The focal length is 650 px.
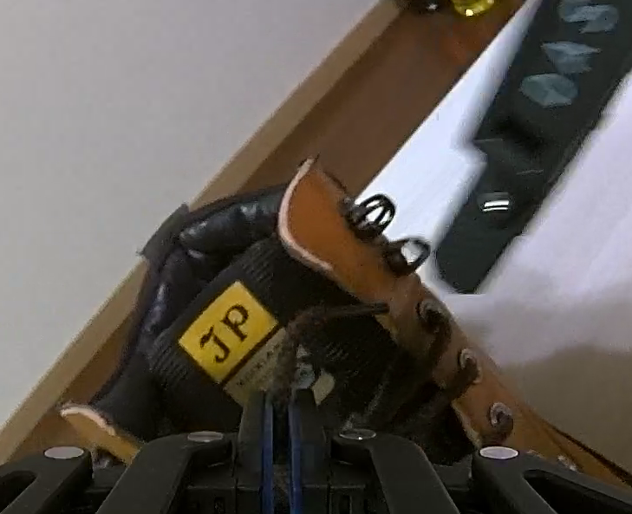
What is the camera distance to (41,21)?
1.375 metres

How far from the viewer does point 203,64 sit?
5.425ft

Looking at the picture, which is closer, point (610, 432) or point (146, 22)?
point (610, 432)

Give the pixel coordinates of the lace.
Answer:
(285,366)

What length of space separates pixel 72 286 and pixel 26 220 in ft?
0.796

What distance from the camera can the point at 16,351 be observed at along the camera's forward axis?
168.8 cm

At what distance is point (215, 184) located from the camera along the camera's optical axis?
5.968 ft

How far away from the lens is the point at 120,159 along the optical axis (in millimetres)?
1638

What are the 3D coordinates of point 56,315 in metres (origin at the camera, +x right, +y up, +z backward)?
(-0.725, -0.165, -1.715)

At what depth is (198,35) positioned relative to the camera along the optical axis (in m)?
1.611

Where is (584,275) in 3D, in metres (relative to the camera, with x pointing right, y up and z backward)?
(0.166, -0.011, -0.376)

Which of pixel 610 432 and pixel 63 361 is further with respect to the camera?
pixel 63 361

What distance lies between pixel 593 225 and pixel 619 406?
124 millimetres

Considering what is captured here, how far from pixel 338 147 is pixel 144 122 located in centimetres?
51.4

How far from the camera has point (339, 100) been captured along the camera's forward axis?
5.961 ft

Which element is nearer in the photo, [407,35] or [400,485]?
[400,485]

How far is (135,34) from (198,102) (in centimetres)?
26.2

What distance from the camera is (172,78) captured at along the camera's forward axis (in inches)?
63.98
